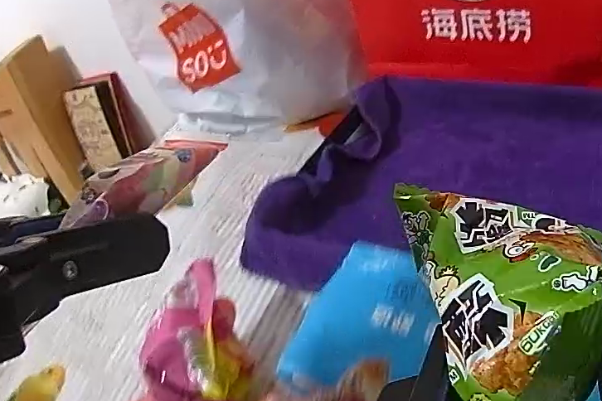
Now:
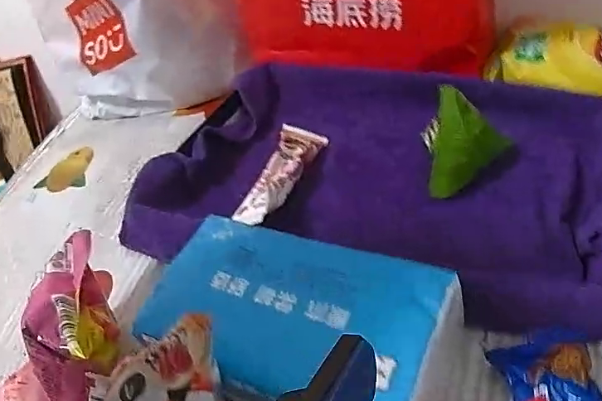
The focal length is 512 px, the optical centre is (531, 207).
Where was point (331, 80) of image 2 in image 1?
[457, 94]
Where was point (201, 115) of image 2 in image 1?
[316, 131]
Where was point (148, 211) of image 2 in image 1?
[274, 235]
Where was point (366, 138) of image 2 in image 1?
[502, 154]
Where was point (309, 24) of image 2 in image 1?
[430, 37]
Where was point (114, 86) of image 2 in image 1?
[218, 103]
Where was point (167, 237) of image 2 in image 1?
[297, 262]
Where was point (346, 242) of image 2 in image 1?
hidden
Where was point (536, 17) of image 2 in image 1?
out of view
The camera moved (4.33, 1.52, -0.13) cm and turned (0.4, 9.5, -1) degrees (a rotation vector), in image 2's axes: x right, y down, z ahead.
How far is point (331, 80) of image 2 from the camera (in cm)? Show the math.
In image 1: (457, 94)
Lens distortion: too large to triangulate
Depth ≈ 41.8 cm
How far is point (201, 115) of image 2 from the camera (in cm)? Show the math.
In image 1: (316, 131)
Lens distortion: too large to triangulate
Depth ≈ 41.4 cm
